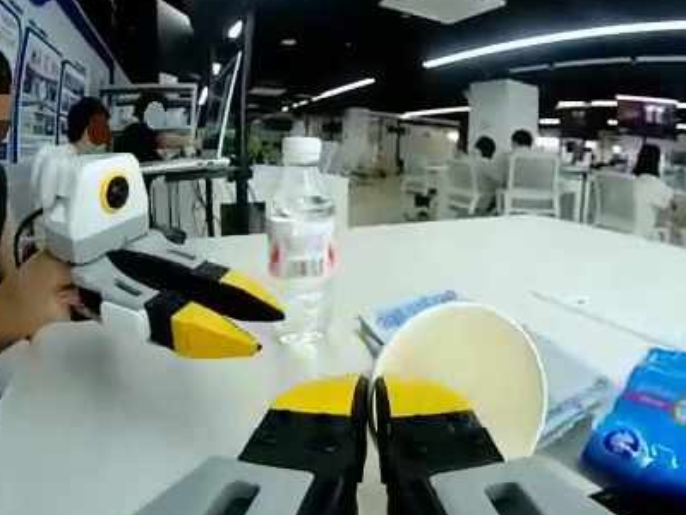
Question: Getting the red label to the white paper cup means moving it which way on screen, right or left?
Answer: right

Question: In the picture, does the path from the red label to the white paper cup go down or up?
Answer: down

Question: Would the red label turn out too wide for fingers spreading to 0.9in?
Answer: yes

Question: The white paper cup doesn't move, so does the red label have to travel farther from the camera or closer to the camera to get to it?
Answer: closer

